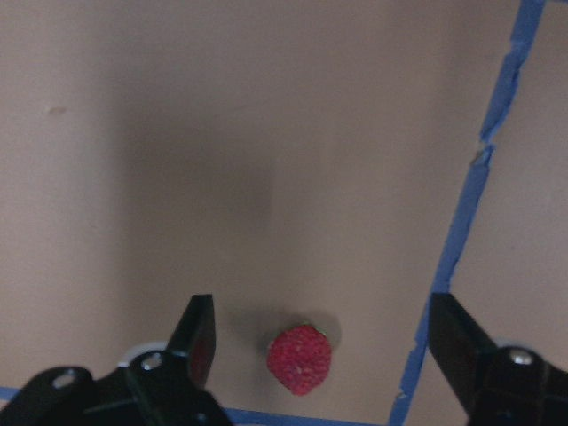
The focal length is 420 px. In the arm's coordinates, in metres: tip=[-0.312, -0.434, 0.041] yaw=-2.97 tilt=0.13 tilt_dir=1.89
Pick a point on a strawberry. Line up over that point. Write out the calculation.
Strawberry: at (298, 359)
Going straight down, the gripper lands at: (315, 260)
Gap right in the image ≈ -0.009 m
Gap up in the image ≈ -0.045 m
Image right, in the arm's axes = (cos(yaw), sin(yaw)) = (cos(-2.97), sin(-2.97)) = (-0.985, -0.171)
Image up, in the arm's axes = (-sin(yaw), cos(yaw)) = (0.171, -0.985)
Move = gap right × image right + gap up × image up = -0.009 × (-0.985, -0.171) + (-0.045) × (0.171, -0.985) = (0.001, 0.046) m
Goal = tip + move = (-0.312, -0.434) + (0.001, 0.046) = (-0.311, -0.388) m
Distance to move = √(0.001² + 0.046²) = 0.046 m
Lined up before moving (within 0.02 m)? 0.046 ≥ 0.02, so no
